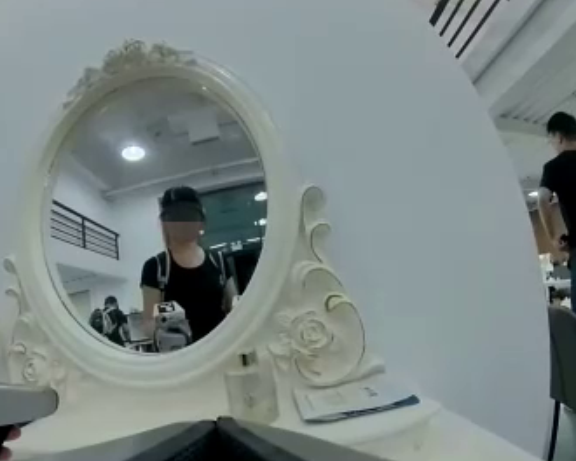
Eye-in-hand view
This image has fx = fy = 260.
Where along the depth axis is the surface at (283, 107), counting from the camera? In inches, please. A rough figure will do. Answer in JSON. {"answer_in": 20}
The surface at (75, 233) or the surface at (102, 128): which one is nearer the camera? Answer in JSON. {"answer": "surface at (75, 233)"}
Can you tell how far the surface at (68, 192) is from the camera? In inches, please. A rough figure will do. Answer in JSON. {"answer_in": 17}
